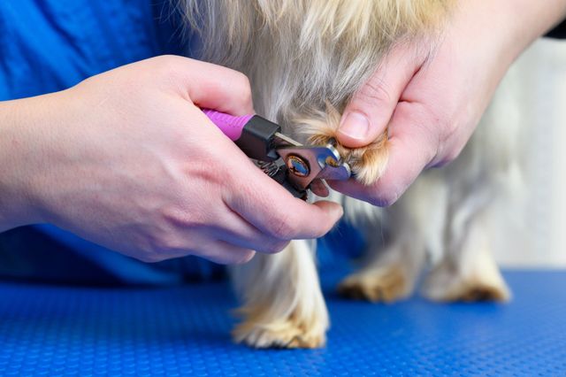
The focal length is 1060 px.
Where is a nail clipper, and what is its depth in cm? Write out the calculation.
Location: (280, 151)
Edge pixels: (202, 111), (348, 178)
Size in pixels = sqrt((348 - 202)^2 + (178 - 111)^2) = 161 px
Actual size: about 8.0 cm
Depth = focal length * actual size / size in pixels = 1060 * 8.0 / 161 = 52.7 cm
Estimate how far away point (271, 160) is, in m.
0.538
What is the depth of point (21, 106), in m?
0.543
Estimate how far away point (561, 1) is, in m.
0.656
